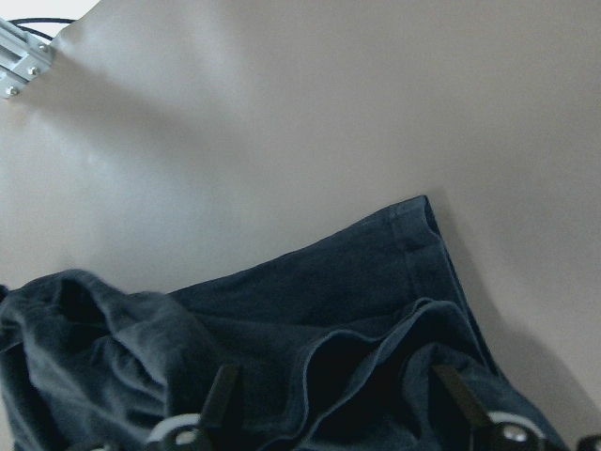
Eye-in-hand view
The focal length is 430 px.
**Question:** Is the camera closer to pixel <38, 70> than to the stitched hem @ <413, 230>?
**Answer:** no

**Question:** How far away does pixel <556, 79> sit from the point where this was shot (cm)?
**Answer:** 25.2

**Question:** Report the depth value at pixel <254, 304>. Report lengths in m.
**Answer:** 0.277

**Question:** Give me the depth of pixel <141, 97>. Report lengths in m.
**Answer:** 0.365

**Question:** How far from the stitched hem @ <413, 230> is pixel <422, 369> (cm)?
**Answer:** 7.6

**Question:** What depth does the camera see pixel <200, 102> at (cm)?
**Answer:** 33.6

